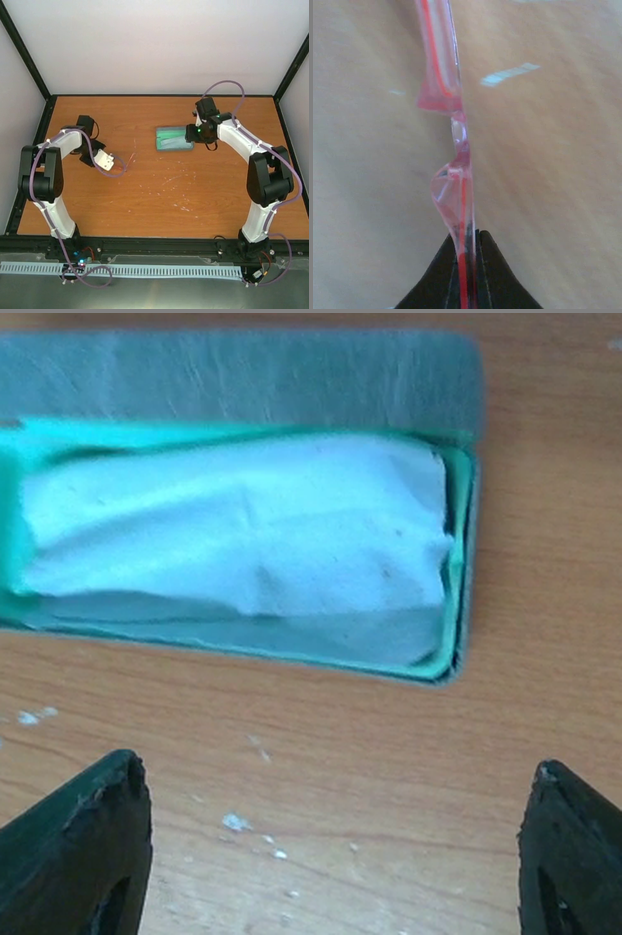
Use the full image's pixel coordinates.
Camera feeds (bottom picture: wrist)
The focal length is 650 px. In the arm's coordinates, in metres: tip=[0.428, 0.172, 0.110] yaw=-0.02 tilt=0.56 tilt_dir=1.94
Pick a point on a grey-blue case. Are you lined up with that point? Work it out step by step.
Grey-blue case: at (214, 377)
Spot straight below the gripper: (410, 691)
Offset right in the image ≈ -0.026 m
Offset up in the image ≈ 0.066 m
Image right, in the arm's axes = (cos(yaw), sin(yaw)) = (cos(-0.02), sin(-0.02)) = (1.000, -0.020)
Image up, in the arm's axes = (-sin(yaw), cos(yaw)) = (0.020, 1.000)
Move = offset right × image right + offset up × image up = -0.026 × (1.000, -0.020) + 0.066 × (0.020, 1.000) = (-0.025, 0.067) m
New position = tip + move = (0.428, 0.172) + (-0.025, 0.067) = (0.403, 0.239) m
Length of the move = √((-0.025)² + 0.067²) = 0.072 m
Lined up (within 0.02 m)? 0.072 ≥ 0.02, so no
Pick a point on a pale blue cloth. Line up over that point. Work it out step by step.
Pale blue cloth: at (241, 523)
Spot straight below the gripper: (410, 691)
Offset right in the image ≈ -0.052 m
Offset up in the image ≈ 0.047 m
Image right, in the arm's axes = (cos(yaw), sin(yaw)) = (cos(-0.02), sin(-0.02)) = (1.000, -0.020)
Image up, in the arm's axes = (-sin(yaw), cos(yaw)) = (0.020, 1.000)
Move = offset right × image right + offset up × image up = -0.052 × (1.000, -0.020) + 0.047 × (0.020, 1.000) = (-0.051, 0.048) m
New position = tip + move = (0.428, 0.172) + (-0.051, 0.048) = (0.377, 0.220) m
Length of the move = √((-0.051)² + 0.048²) = 0.070 m
Already lined up (within 0.02 m)? 0.070 ≥ 0.02, so no
